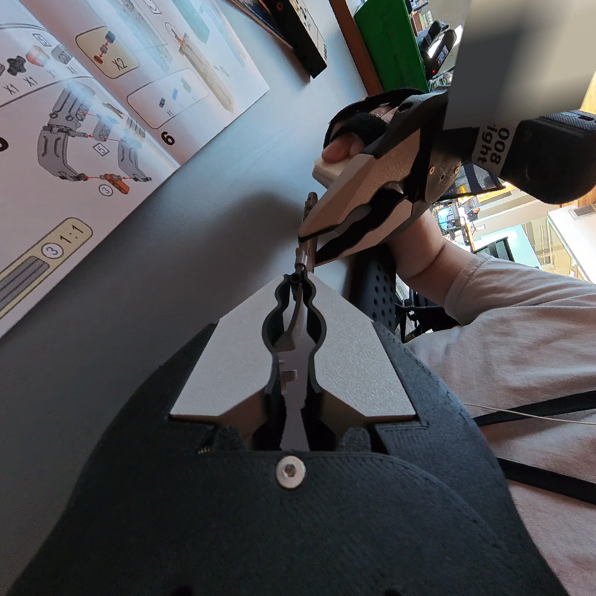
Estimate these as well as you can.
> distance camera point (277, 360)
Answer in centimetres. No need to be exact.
Around 8 centimetres.
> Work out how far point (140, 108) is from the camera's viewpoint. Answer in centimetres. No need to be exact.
Around 14 centimetres.
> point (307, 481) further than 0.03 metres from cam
Yes.
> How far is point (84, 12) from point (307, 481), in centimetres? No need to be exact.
Around 22 centimetres.
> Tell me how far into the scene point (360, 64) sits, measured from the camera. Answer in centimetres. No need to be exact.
Around 66 centimetres.
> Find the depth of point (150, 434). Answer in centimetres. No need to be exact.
Around 6 centimetres.
